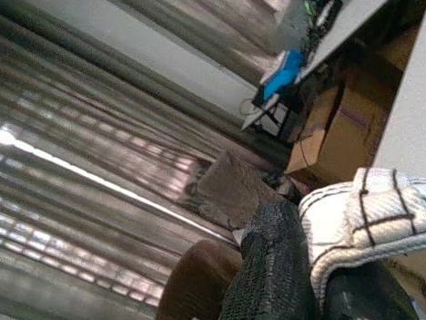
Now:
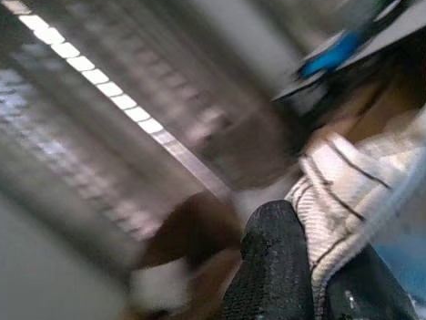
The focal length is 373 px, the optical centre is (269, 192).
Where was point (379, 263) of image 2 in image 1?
on the gripper
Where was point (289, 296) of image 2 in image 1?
on the gripper
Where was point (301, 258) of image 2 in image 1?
on the gripper
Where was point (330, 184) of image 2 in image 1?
moved
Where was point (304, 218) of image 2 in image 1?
on the gripper
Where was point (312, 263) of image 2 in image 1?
on the gripper
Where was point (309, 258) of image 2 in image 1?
on the gripper
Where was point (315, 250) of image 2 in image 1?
on the gripper
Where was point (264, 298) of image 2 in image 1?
on the gripper
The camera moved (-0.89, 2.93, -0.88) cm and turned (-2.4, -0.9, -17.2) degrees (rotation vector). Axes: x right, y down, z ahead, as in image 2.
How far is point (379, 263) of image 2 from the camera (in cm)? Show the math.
Match in image 1: it moves with the camera, so can't triangulate
Depth by eye ≈ 6.7 cm
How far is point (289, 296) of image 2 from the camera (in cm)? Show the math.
Match in image 1: it moves with the camera, so can't triangulate
Depth by eye ≈ 6.0 cm
